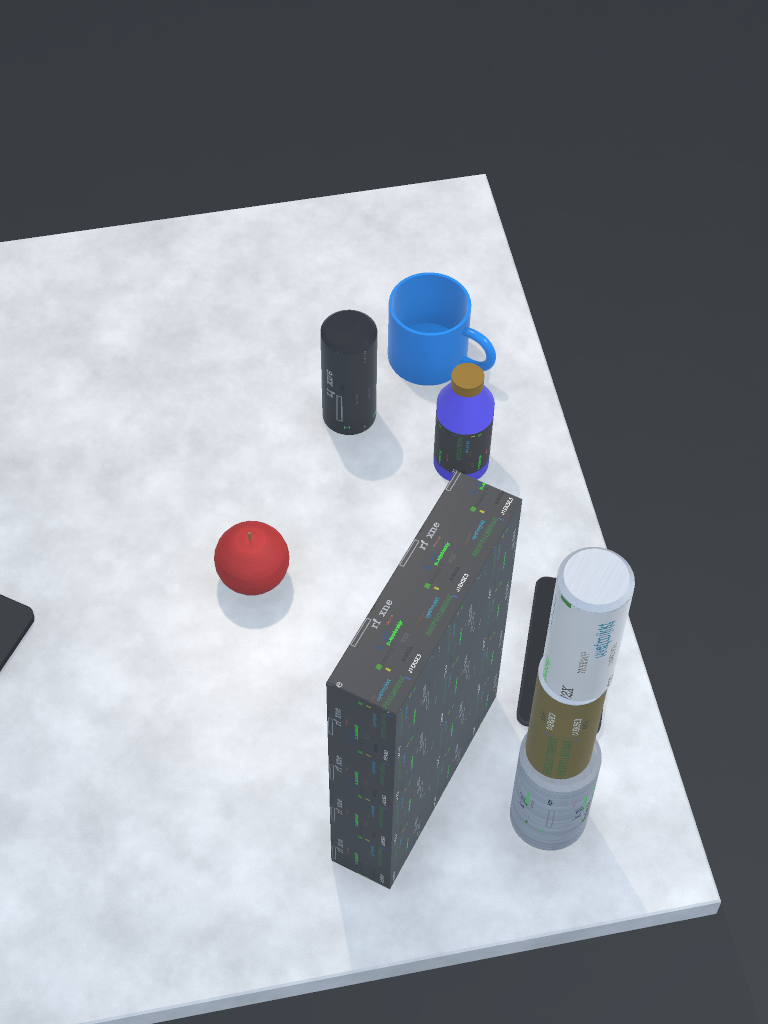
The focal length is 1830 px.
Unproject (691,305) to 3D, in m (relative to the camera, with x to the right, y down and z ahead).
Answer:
(0.463, -0.311, 2.756)

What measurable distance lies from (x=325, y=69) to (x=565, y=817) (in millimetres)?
1842

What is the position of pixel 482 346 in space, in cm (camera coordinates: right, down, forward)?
(9.6, -16.1, 177.9)

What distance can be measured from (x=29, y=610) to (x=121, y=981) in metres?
0.359

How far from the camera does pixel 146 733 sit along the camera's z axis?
1.609m

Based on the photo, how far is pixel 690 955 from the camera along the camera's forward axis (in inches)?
86.17

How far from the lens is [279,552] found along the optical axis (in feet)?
5.426

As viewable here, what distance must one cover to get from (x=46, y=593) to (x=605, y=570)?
63.9 cm

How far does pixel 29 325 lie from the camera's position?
186.5cm

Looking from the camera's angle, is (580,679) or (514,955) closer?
(580,679)

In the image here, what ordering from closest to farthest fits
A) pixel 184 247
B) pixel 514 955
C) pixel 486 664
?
pixel 486 664
pixel 184 247
pixel 514 955

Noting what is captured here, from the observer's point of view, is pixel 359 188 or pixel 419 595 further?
pixel 359 188

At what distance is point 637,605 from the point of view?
8.073 ft

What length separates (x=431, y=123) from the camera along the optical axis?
9.727 ft

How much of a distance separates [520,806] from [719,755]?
2.905ft

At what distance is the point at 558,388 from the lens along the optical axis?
266.5cm

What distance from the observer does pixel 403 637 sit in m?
1.305
